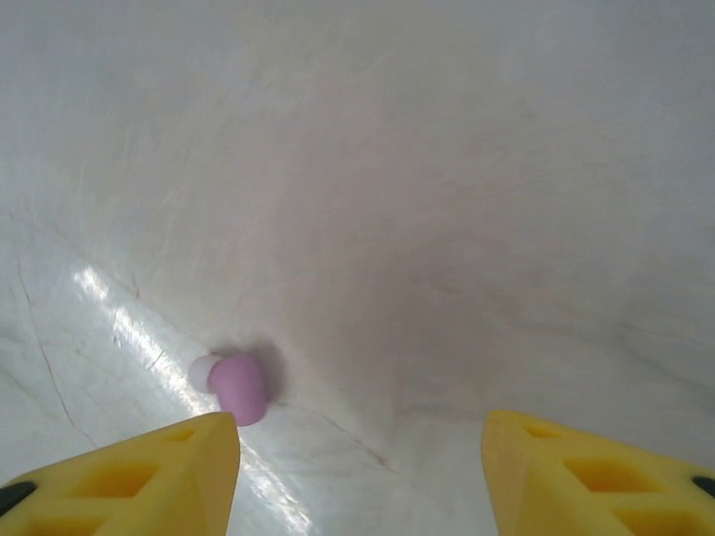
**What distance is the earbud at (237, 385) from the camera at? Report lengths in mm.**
137 millimeters.

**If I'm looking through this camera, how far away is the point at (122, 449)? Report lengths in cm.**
7.4 centimeters.

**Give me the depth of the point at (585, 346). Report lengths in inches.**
5.1 inches.

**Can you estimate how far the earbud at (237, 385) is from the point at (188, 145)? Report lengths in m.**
0.079 meters.

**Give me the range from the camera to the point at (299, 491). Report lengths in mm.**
141 millimeters.

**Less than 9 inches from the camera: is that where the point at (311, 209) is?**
Yep.

